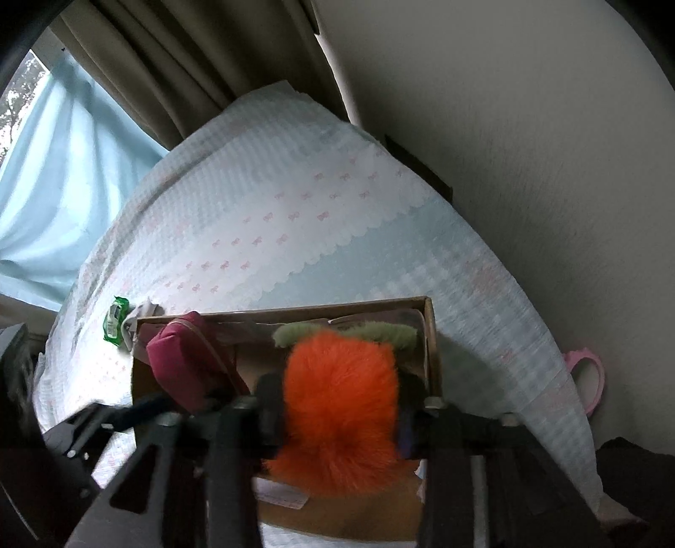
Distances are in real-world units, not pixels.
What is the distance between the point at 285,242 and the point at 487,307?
0.806 ft

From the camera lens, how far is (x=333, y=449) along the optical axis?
0.076 metres

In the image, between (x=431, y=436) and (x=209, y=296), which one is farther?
(x=209, y=296)

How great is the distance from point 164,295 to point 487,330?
0.458 meters

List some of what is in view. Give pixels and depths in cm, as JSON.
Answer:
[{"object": "orange plush toy", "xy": [337, 404], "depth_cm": 8.0}]

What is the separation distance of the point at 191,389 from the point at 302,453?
140 mm

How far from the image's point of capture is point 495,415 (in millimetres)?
188

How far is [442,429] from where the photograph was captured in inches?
2.49

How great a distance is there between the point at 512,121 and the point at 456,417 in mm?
337

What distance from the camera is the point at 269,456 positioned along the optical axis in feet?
0.224

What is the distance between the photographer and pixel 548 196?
0.760ft

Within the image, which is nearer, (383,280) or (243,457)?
(243,457)

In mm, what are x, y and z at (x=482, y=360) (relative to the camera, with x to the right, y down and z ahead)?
(139, 70, 211)

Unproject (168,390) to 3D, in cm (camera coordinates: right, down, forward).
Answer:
(-13.9, 8.5, 17.0)

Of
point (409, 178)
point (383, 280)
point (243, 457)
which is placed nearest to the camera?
point (243, 457)

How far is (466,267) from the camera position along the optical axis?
247 mm

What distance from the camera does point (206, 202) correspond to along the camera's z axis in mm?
403

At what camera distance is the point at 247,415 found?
0.073 metres
